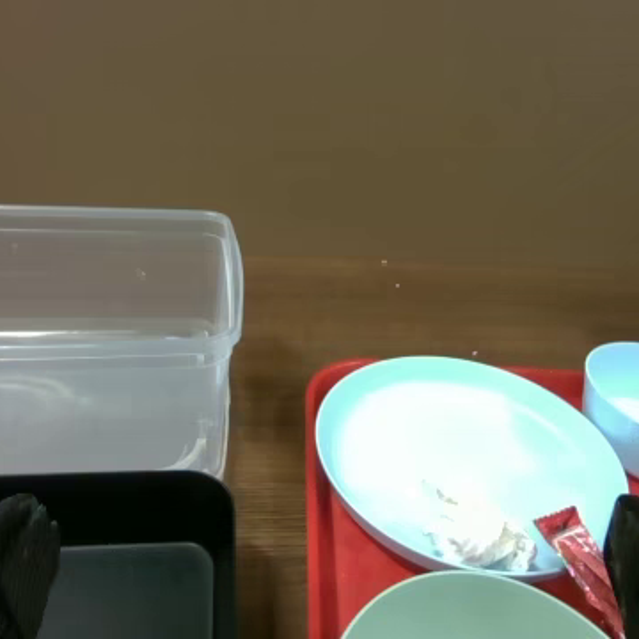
Which direction in the picture, left or right, would the red wrapper at pixel x=561, y=526 travel if it were pushed directly toward the gripper? Answer: left
From the viewpoint of someone looking out from the camera, is the red wrapper at pixel x=561, y=526 on their left or right? Answer: right
